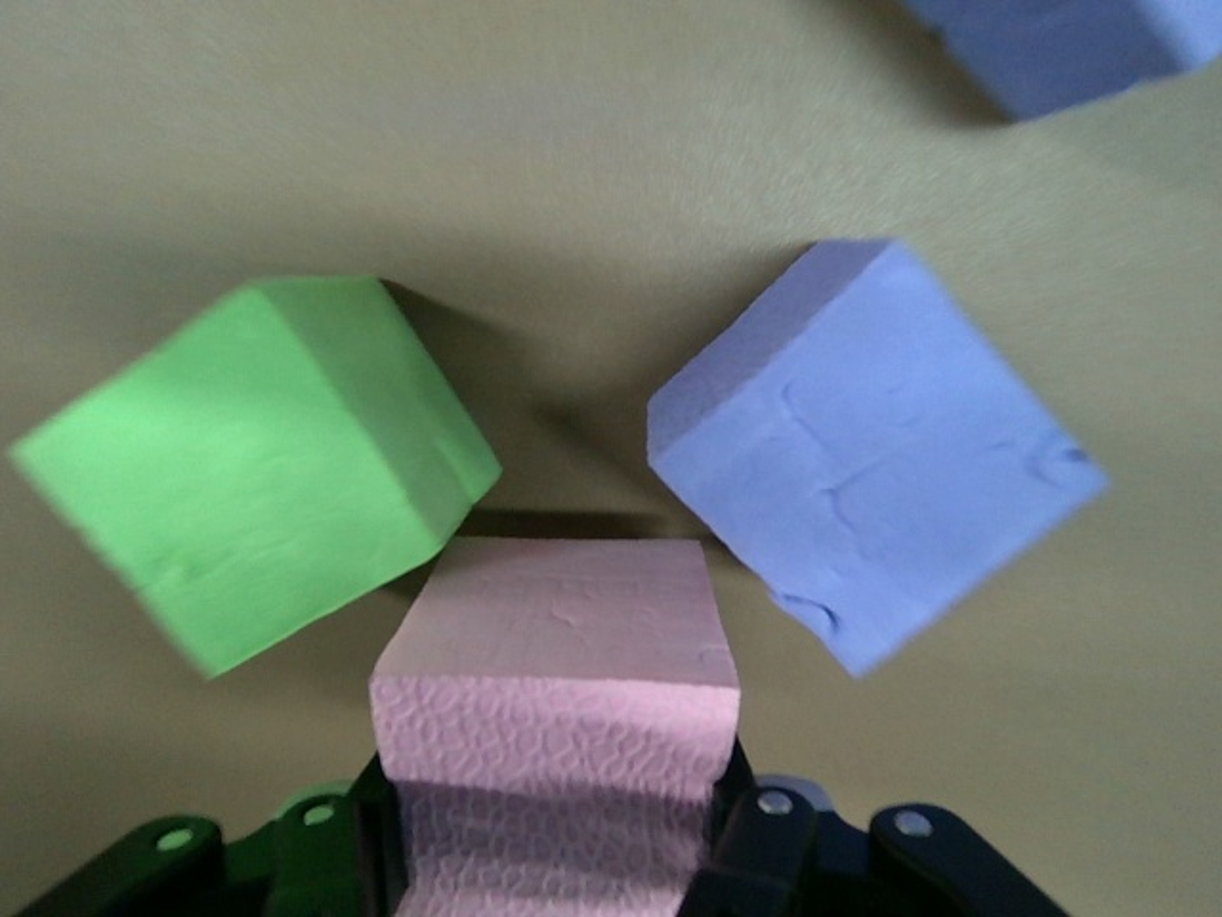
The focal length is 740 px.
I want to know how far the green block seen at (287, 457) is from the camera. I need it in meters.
0.136
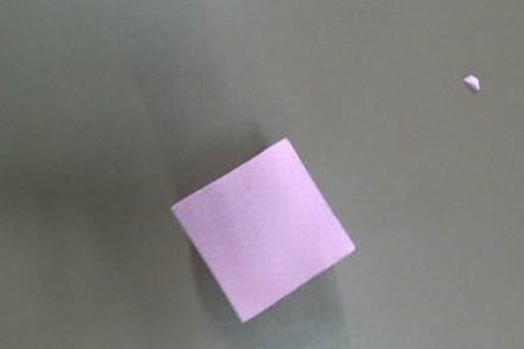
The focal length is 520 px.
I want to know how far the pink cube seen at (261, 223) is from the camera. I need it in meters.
0.229
